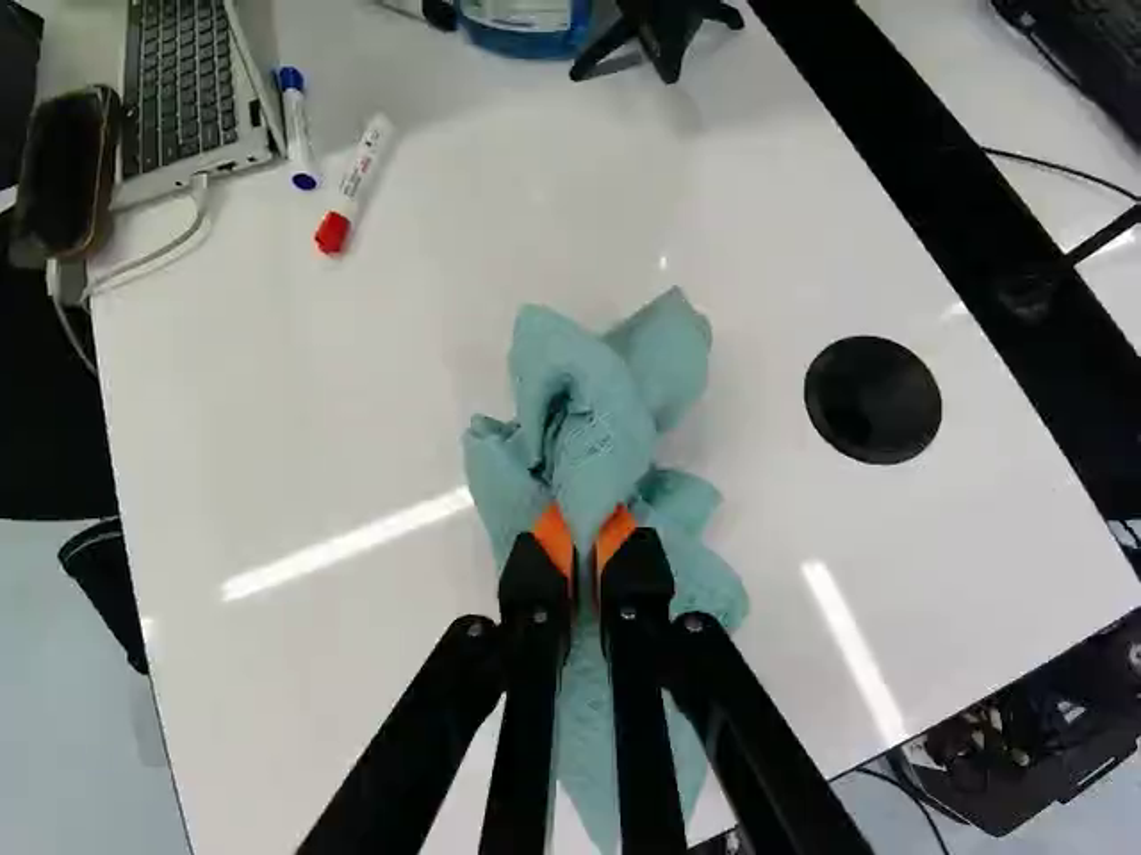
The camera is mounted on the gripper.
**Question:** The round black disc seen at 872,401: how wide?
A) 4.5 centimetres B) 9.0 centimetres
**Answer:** B)

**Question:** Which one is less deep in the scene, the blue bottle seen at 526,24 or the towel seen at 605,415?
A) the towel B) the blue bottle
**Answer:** A)

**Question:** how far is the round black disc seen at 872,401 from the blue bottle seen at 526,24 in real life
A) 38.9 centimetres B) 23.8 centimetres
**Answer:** A)

